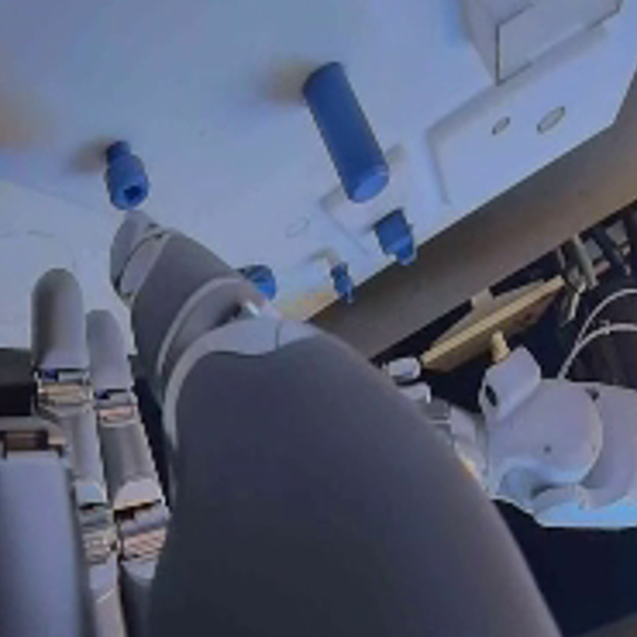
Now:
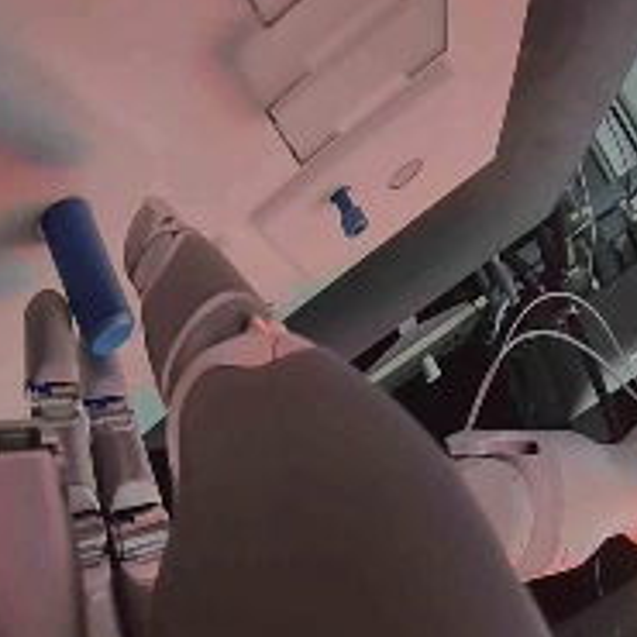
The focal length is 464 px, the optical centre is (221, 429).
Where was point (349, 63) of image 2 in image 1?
[551, 7]
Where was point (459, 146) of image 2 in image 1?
[593, 104]
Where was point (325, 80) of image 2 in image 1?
[535, 16]
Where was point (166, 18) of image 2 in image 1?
out of view
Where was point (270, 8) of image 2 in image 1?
out of view
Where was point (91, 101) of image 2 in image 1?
out of view
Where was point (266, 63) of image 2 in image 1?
out of view
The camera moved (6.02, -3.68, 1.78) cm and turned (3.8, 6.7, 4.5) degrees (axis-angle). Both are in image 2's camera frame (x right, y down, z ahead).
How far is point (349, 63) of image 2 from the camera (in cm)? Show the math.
Same point in image 1: (551, 7)
Lens distortion: too large to triangulate
Depth by eye ≈ 12.5 cm
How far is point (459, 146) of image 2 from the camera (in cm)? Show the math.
Same point in image 1: (593, 104)
Lens distortion: too large to triangulate
Depth by eye ≈ 23.3 cm
